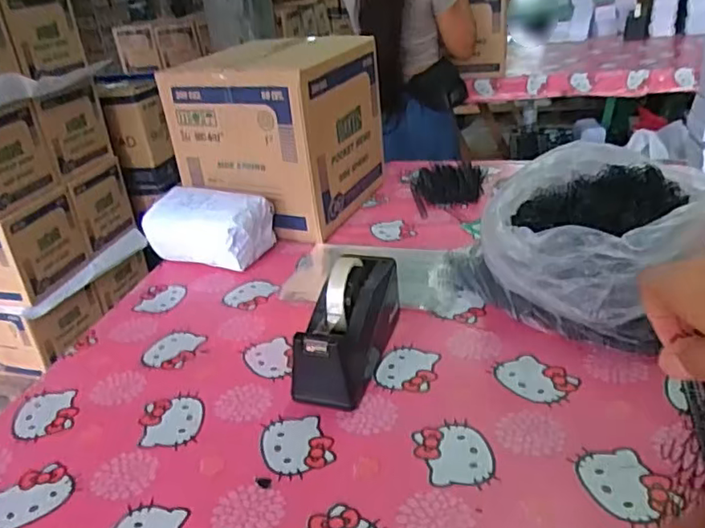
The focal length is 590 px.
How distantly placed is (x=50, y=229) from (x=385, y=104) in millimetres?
1258

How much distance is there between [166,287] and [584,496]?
693mm

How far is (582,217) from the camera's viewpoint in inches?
30.10

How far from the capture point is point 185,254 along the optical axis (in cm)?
102.5

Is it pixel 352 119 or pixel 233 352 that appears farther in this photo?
pixel 352 119

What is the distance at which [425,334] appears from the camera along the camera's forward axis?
2.566 ft

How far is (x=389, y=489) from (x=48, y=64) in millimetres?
2134

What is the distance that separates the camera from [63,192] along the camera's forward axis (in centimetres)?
218.9

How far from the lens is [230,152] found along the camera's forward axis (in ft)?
3.448

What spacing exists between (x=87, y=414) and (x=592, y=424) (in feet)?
1.881

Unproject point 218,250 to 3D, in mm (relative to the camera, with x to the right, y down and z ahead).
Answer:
(-220, -22, 969)

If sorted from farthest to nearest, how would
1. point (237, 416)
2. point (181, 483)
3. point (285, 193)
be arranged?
point (285, 193)
point (237, 416)
point (181, 483)

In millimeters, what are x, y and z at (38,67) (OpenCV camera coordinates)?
(-1096, -685, 2066)

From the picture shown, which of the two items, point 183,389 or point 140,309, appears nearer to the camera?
point 183,389

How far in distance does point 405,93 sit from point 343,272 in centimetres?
137.4

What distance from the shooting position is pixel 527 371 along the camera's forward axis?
0.687m

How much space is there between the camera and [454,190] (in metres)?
1.166

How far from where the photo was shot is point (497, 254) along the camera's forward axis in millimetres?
764

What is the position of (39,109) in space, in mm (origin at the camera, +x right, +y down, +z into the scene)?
(-1094, -541, 2072)

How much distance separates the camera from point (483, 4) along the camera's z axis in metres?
2.004

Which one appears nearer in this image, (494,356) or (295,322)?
(494,356)

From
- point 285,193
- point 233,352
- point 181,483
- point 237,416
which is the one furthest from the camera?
point 285,193

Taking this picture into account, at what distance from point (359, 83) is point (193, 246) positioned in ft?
1.411
